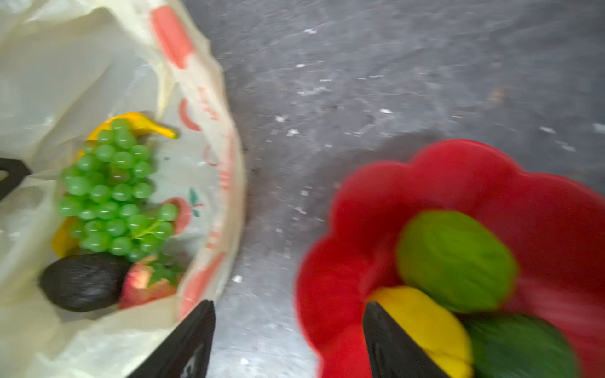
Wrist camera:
> Per the end effector's camera, does it need to go up or down to point at the citrus at <419, 321>?
Down
> How far does the arm still need to advance before the fingertips are even with the citrus at <419, 321>?
1.0 in
> Lateral offset, tool tip to the citrus at <419, 321>?
Right by 3.5 in
